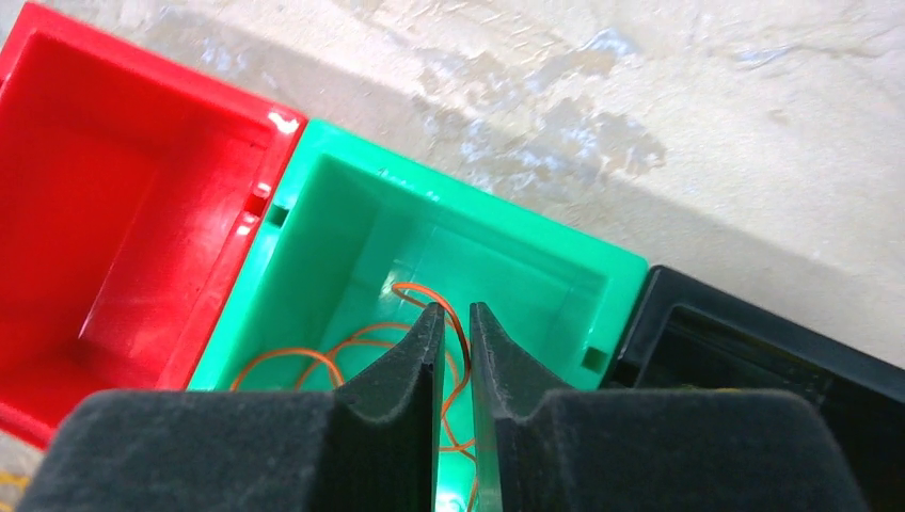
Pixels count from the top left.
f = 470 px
In the frame, are the jaws right or left of the green plastic bin @ (375, 223)?
1. right
2. left
1.
Someone wants to drag the red plastic bin @ (145, 152) to the green plastic bin @ (375, 223). Do they drag it right or left in the picture?
1. left
2. right
2.
